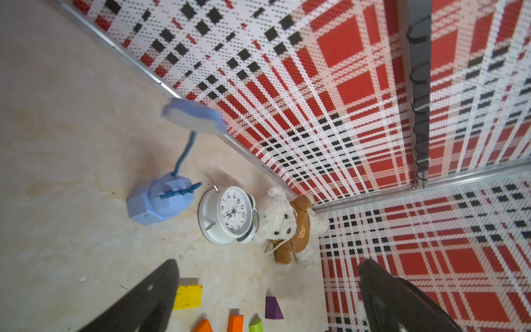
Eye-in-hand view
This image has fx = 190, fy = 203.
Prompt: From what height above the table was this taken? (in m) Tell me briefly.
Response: The lens's height over the table is 0.328 m.

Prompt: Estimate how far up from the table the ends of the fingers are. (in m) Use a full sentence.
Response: To bring its tips level with the table, the hand must descend 0.266 m.

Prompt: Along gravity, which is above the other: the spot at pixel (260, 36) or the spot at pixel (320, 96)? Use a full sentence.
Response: Of the spot at pixel (260, 36) and the spot at pixel (320, 96), the spot at pixel (320, 96) is higher.

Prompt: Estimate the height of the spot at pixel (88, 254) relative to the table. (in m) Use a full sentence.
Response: Relative to the table, the height of the spot at pixel (88, 254) is 0.000 m.

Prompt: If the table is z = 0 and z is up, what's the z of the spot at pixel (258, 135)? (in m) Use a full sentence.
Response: Relative to the table, the height of the spot at pixel (258, 135) is 0.037 m.

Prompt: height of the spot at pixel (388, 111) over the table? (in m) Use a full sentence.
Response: Relative to the table, the height of the spot at pixel (388, 111) is 0.382 m.

